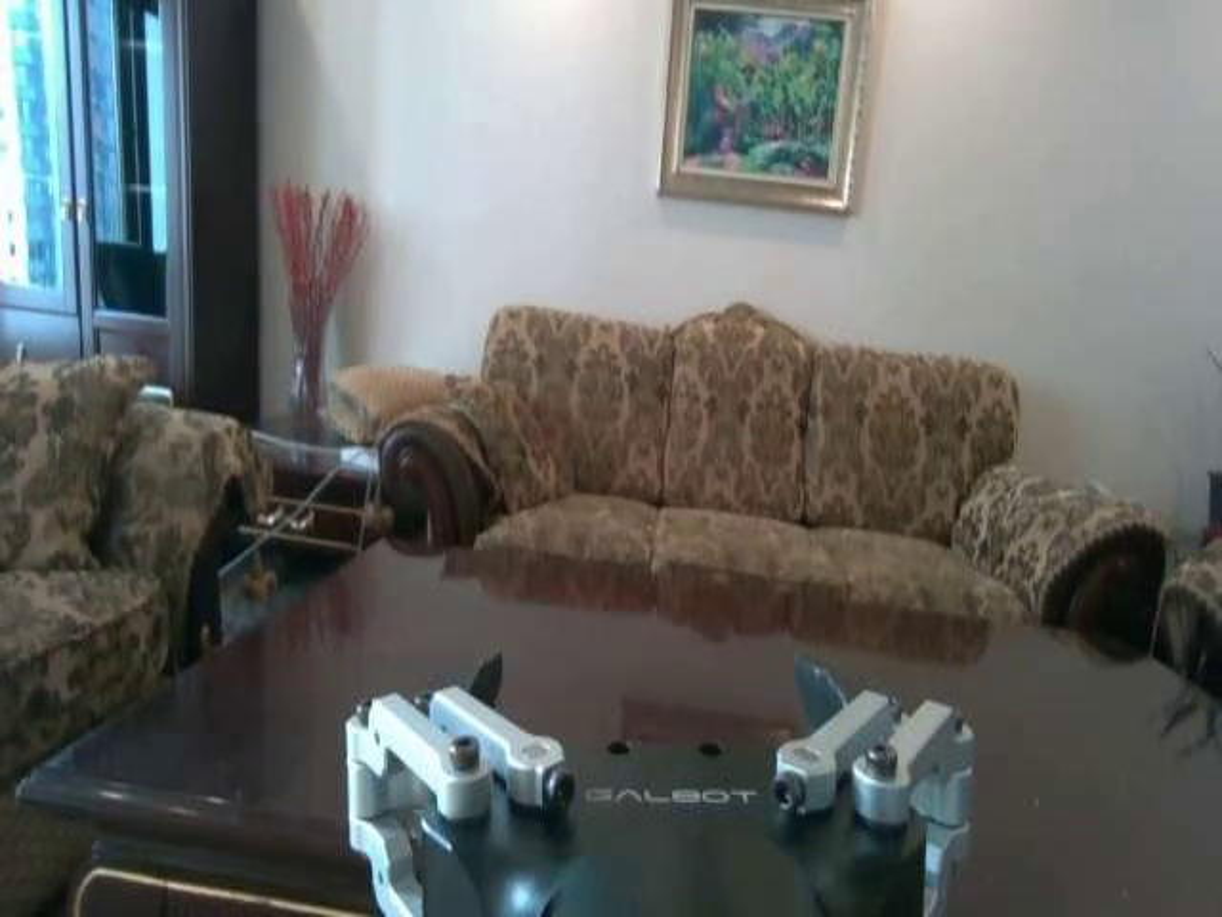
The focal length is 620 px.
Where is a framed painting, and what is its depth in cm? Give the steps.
Pixel: (766, 90)
Edge pixels: (668, 88), (862, 107)
Size in pixels = √((862 - 668)² + (107 - 88)²) = 195 px
True size ≈ 78.2 cm
Depth = focal length × true size / size in pixels = 620 × 78.2 / 195 = 248.6 cm
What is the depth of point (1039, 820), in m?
0.71
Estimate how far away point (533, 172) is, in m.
2.67
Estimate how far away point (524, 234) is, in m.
2.70
